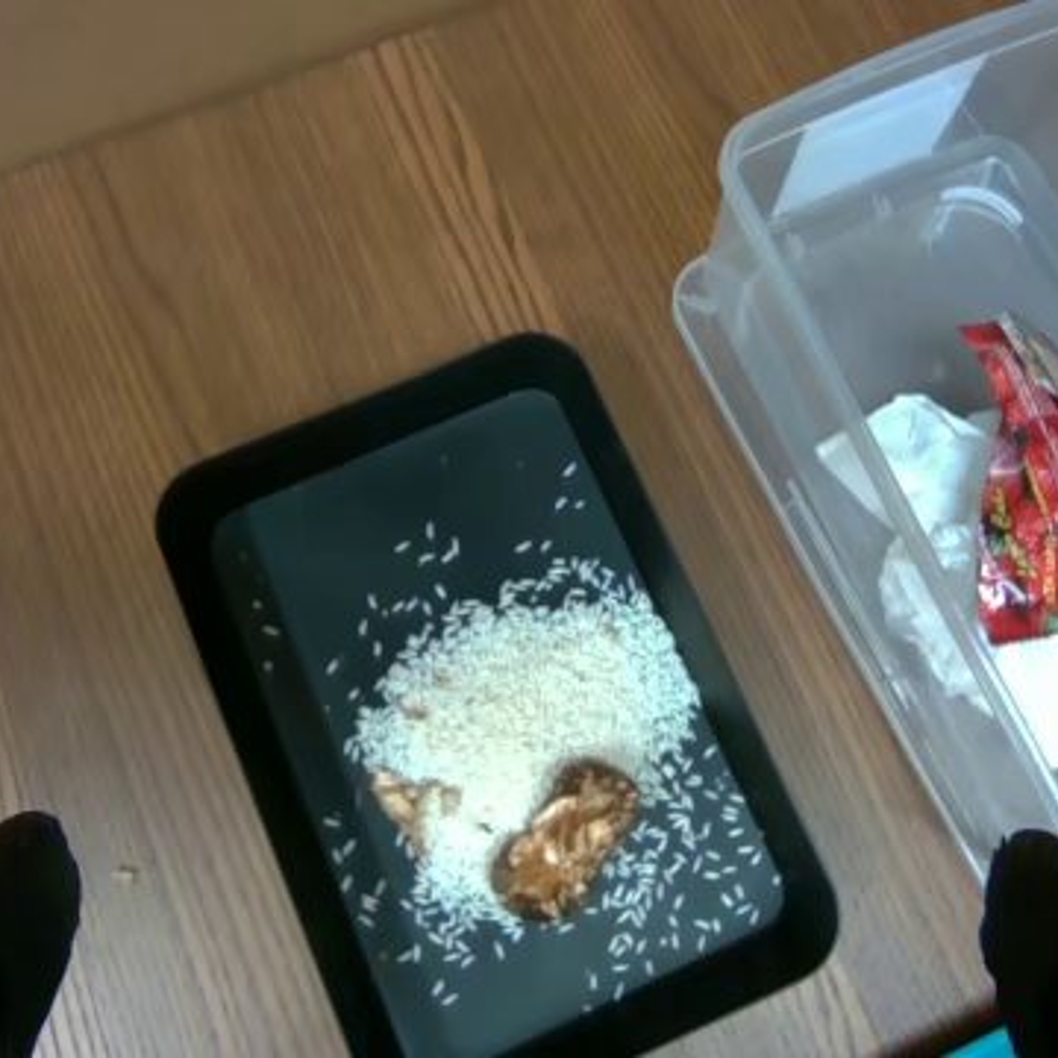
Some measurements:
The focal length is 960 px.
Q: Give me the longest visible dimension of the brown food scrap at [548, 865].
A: End to end, the brown food scrap at [548, 865] spans about 6.9 centimetres.
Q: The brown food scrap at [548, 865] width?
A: The real width of the brown food scrap at [548, 865] is roughly 3.4 centimetres.
